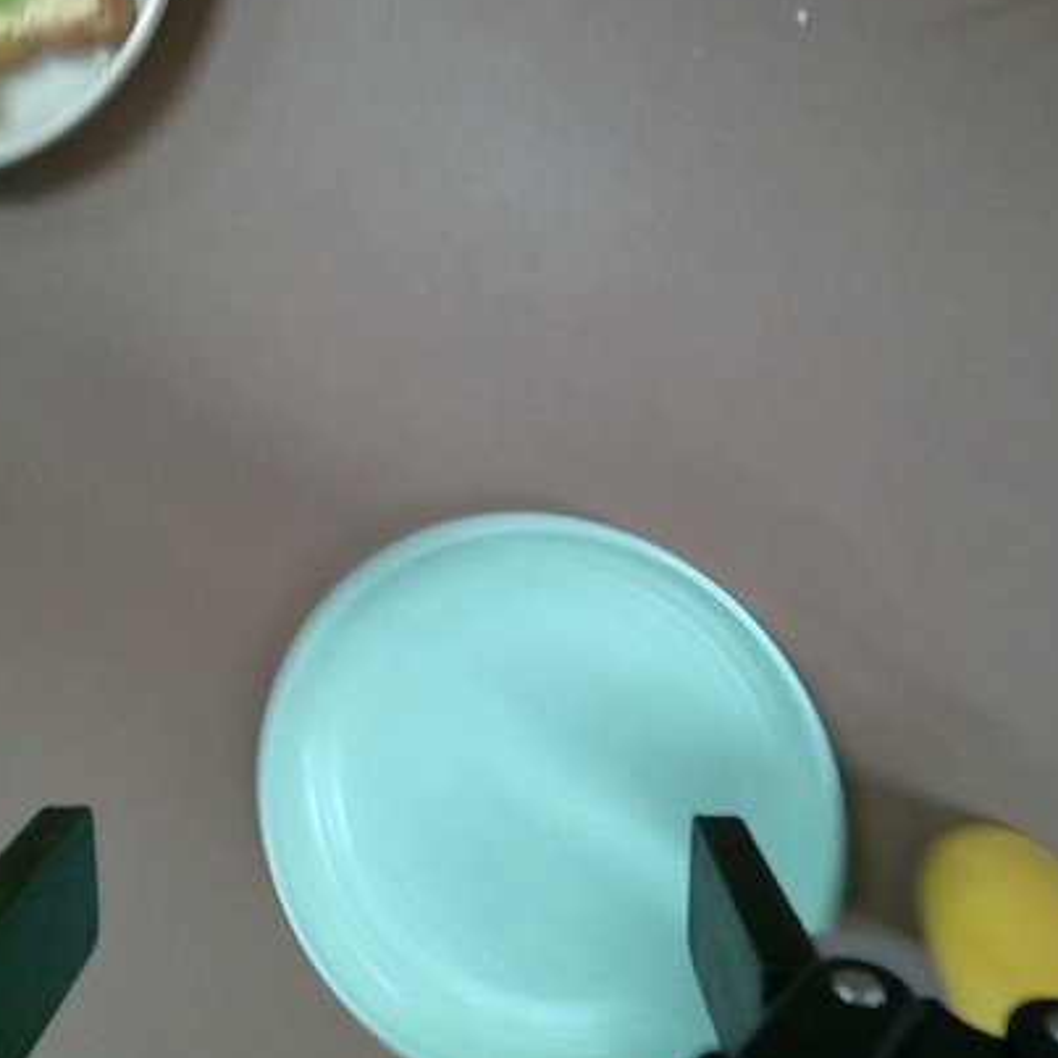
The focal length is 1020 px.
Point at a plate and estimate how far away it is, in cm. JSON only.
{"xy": [505, 718], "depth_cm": 36.1}
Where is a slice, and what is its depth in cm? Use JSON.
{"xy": [80, 3], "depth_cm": 39.4}
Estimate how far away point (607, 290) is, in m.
0.360
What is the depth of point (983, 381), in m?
0.328
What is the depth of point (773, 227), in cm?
34.6
